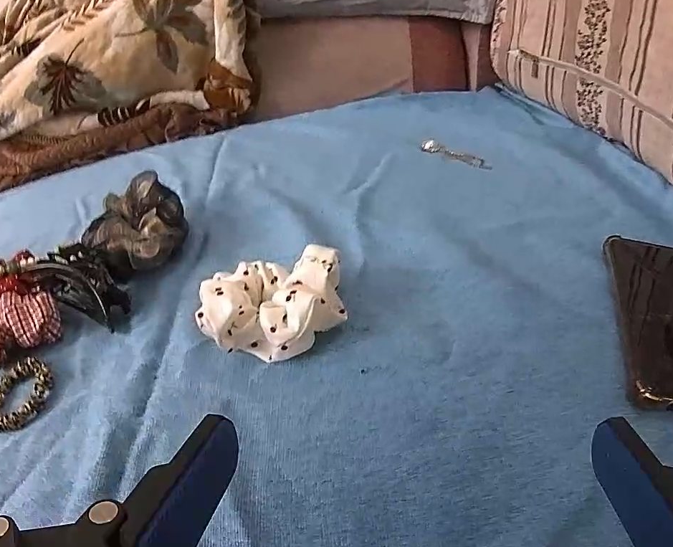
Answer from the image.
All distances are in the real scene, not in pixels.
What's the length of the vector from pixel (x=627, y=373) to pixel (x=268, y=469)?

approx. 7.3 inches

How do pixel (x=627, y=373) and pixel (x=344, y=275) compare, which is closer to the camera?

pixel (x=627, y=373)

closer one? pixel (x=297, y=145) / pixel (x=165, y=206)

pixel (x=165, y=206)

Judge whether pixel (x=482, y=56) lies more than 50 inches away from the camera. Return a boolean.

false

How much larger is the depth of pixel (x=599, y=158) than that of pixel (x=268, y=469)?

approx. 9.0 inches

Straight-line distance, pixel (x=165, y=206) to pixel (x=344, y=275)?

approx. 6.6 inches

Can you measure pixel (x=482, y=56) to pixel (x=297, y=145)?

approx. 15.3 inches

